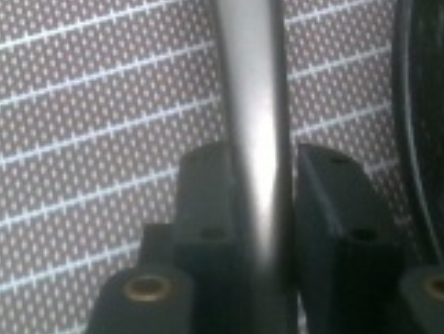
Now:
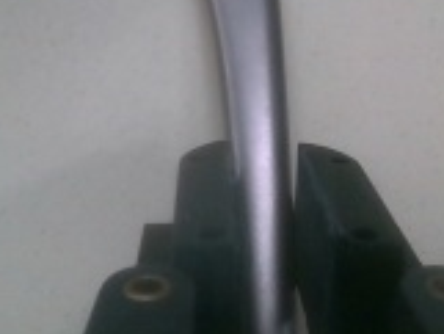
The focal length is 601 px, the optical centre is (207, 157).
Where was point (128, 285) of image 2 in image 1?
on the gripper
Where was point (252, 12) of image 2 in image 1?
moved
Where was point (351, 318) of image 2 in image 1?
on the gripper
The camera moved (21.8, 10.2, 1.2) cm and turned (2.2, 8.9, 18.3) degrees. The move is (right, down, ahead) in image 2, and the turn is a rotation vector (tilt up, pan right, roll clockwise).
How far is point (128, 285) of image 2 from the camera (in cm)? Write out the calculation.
In image 1: it moves with the camera, so can't triangulate
Depth by eye ≈ 7.0 cm
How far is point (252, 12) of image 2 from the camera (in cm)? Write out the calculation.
In image 1: it moved, so can't triangulate
Depth by eye ≈ 10.8 cm
